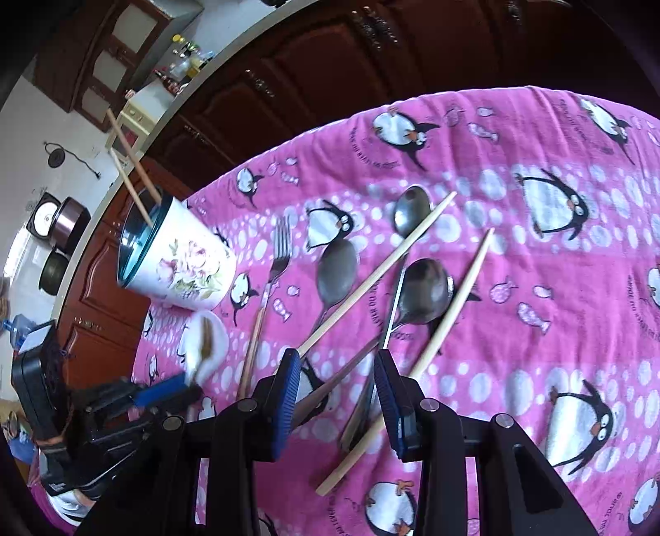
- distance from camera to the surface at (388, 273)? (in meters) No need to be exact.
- 0.18 m
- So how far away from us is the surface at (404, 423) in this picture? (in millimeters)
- 71 mm
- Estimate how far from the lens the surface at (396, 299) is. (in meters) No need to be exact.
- 0.16 m
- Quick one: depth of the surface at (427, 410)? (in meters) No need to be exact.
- 0.07 m
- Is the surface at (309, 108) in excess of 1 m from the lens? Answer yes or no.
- no
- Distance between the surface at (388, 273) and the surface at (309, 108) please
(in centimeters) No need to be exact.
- 83 cm
